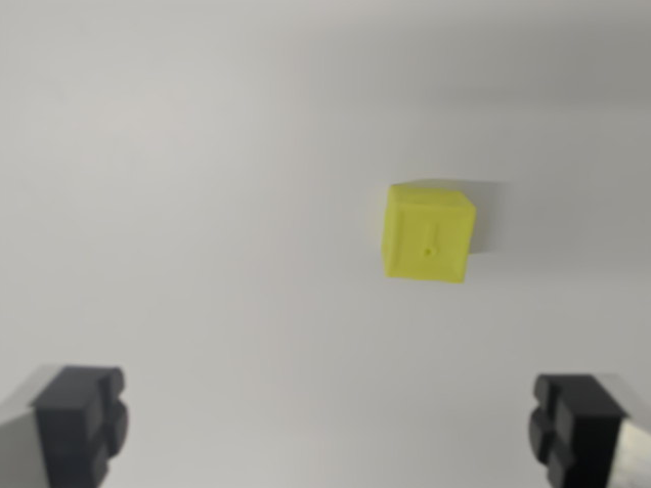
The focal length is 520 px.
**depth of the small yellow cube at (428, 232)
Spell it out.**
Three hundred fifty millimetres

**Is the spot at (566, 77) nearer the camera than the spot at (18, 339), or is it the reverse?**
The spot at (566, 77)

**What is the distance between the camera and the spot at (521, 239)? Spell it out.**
Four hundred one millimetres

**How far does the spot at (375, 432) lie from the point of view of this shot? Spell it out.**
Four hundred sixty-four millimetres

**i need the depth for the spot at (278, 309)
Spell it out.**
Four hundred twenty-seven millimetres

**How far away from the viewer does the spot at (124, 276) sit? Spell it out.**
Four hundred twenty-two millimetres

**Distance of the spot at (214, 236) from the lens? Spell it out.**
Four hundred nine millimetres

